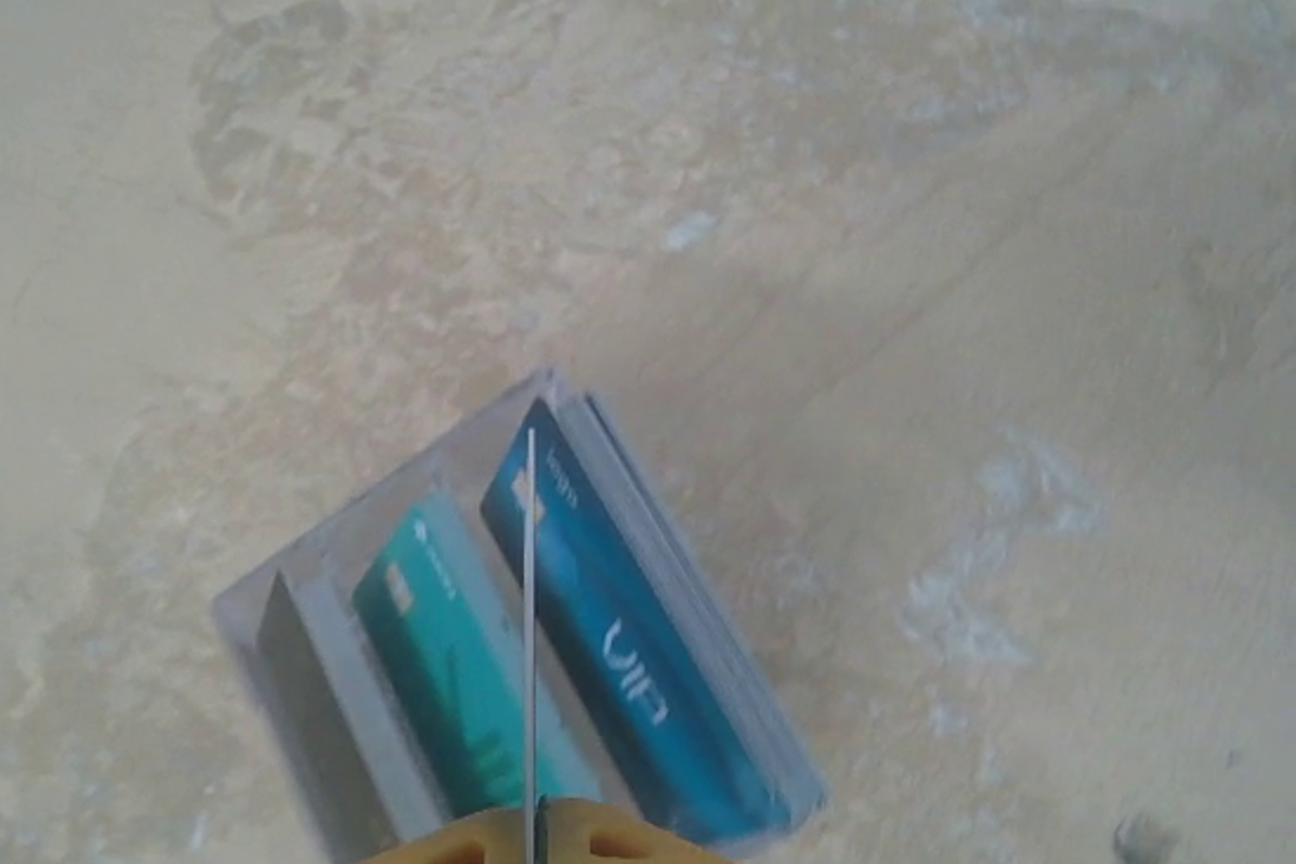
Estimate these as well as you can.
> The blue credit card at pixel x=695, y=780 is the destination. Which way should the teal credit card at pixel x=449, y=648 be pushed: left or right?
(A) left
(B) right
B
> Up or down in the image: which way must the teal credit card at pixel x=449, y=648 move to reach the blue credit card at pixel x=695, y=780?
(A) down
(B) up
A
